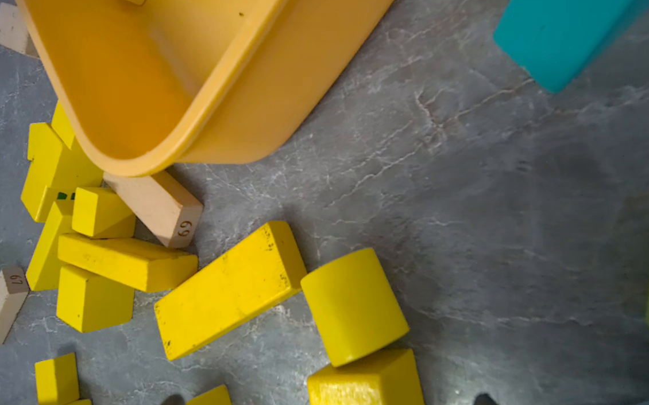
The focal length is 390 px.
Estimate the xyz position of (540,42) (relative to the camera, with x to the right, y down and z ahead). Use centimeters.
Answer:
(6.6, -4.6, 11.9)

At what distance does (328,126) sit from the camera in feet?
0.550

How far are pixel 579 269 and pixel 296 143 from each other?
117mm

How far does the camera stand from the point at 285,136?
0.535 feet

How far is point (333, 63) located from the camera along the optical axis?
145mm

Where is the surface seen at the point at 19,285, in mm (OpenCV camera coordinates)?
(-251, 64, 316)

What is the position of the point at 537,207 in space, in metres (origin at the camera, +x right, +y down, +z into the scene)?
(0.069, 0.001, 0.125)

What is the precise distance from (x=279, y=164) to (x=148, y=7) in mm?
140

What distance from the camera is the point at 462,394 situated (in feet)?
0.446

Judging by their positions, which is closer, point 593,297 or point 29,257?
point 593,297

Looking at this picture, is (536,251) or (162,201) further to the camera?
(162,201)

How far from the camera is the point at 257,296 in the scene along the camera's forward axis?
0.168 m

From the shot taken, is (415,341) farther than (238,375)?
No

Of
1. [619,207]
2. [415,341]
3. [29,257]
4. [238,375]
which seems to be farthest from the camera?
[29,257]

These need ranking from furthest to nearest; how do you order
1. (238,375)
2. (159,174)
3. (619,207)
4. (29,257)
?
(29,257), (159,174), (238,375), (619,207)

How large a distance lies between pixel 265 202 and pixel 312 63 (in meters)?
0.072

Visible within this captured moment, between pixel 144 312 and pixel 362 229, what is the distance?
155 millimetres

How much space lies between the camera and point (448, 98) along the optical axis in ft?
0.463

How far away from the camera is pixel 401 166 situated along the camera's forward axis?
0.491 ft

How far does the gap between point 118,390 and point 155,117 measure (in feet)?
0.566

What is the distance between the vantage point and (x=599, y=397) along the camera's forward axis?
11.6 cm

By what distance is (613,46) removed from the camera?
4.56 inches

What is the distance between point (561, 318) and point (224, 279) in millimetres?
132
